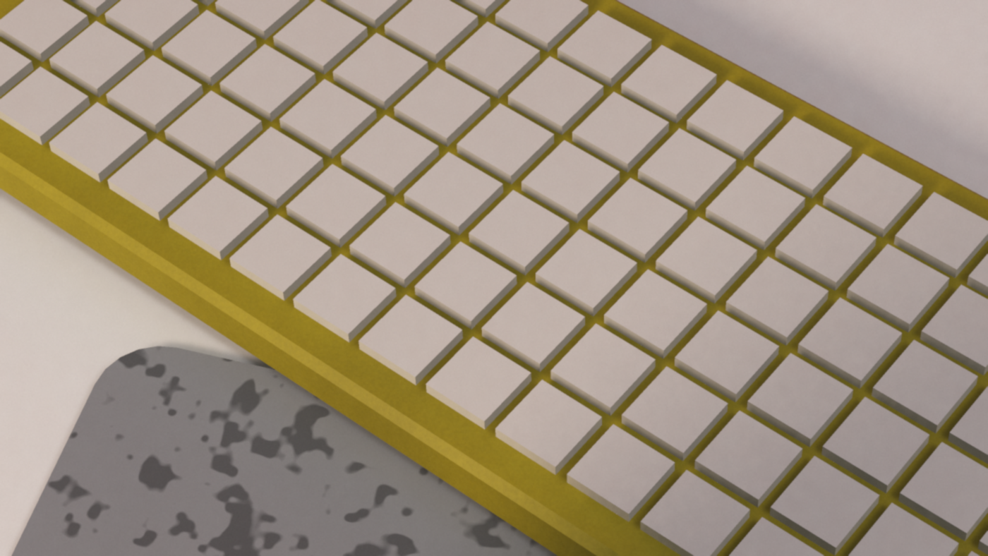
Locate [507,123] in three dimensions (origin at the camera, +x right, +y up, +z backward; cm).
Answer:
(0.3, 3.6, -57.1)

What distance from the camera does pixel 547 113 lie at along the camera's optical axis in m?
0.572

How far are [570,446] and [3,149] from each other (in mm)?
158

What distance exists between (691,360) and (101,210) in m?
0.141

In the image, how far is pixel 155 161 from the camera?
566mm

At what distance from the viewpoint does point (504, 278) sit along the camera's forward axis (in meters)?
0.542

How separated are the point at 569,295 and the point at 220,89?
0.105m

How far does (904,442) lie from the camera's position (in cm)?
51.2

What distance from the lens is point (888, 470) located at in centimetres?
50.7

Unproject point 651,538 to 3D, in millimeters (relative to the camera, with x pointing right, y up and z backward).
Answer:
(32, -53, -502)

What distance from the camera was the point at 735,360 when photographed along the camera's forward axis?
0.526 metres

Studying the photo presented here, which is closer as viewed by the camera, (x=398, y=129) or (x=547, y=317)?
(x=547, y=317)

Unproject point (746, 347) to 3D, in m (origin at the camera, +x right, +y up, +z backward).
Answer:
(0.054, -0.015, -0.528)

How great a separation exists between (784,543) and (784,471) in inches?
0.71

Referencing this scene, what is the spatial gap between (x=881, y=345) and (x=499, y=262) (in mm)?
87

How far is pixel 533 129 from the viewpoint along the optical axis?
0.569 m

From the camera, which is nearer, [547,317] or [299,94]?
[547,317]

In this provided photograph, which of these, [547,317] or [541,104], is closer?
[547,317]

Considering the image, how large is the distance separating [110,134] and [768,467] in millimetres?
175

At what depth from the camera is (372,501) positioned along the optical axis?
0.527m

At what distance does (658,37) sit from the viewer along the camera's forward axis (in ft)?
1.937
